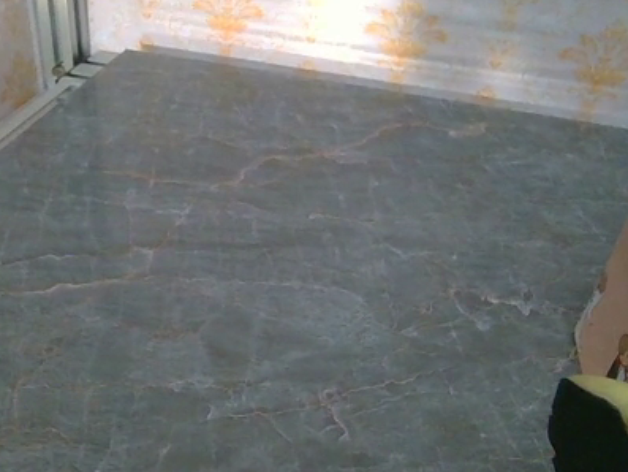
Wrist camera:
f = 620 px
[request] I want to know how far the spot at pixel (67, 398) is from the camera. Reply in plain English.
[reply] It's about 22.5 cm away.
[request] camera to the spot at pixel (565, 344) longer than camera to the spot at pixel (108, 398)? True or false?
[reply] True.
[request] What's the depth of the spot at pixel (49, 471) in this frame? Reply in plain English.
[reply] 20.3 cm, roughly.
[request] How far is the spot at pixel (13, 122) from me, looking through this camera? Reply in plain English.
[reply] Roughly 40.1 cm from the viewpoint.
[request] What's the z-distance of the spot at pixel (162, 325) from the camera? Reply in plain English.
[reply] Close to 25.9 cm.
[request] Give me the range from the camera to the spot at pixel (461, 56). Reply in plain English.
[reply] Depth: 48.3 cm.
